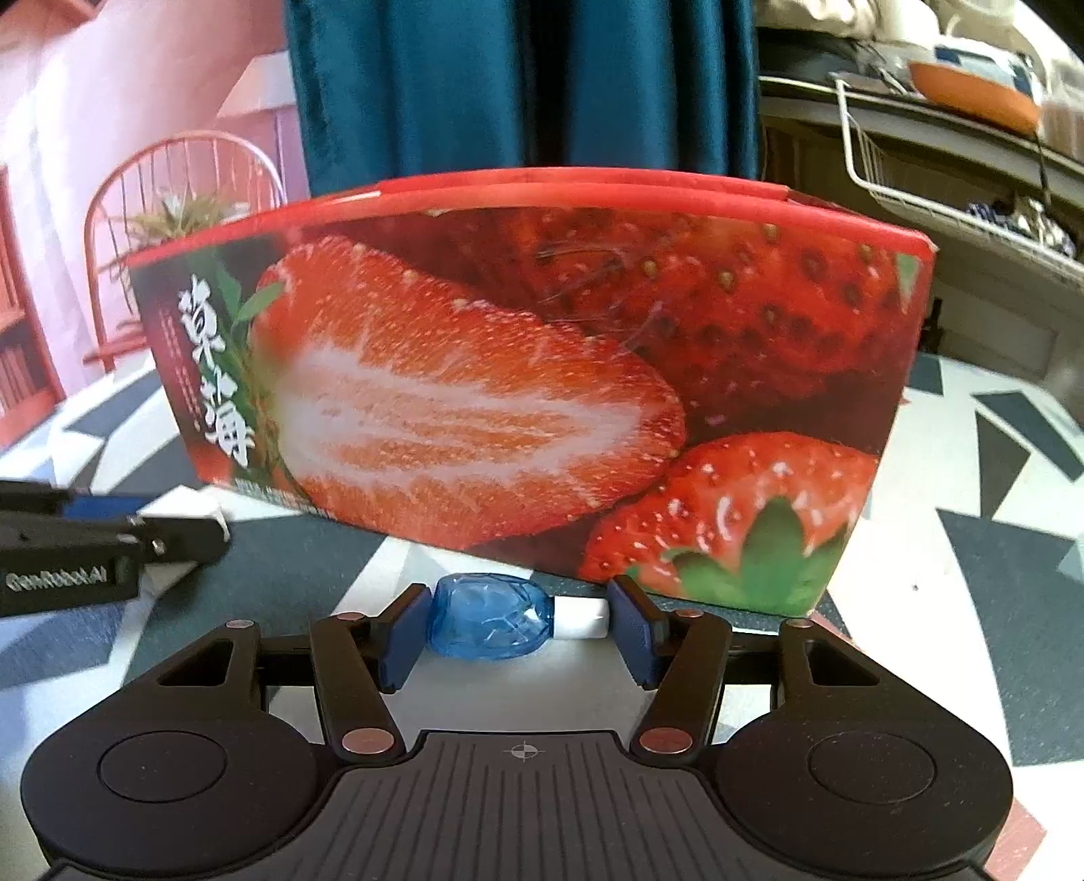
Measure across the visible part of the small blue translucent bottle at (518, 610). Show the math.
True size ≈ 2.3 cm
Edge pixels: (517, 657), (519, 578)
Size in the image = √((519 - 517)² + (657 - 578)²) = 79 px
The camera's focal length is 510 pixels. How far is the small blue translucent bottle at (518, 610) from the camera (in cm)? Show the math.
Distance = focal length × true size / size in the image = 510 × 2.3 / 79 = 14.8 cm
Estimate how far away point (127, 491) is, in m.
0.238
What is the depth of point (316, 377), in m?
0.163
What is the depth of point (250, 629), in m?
0.081
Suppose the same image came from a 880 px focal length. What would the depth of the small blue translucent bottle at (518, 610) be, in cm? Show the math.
Distance = focal length × true size / size in the image = 880 × 2.3 / 79 = 25.6 cm
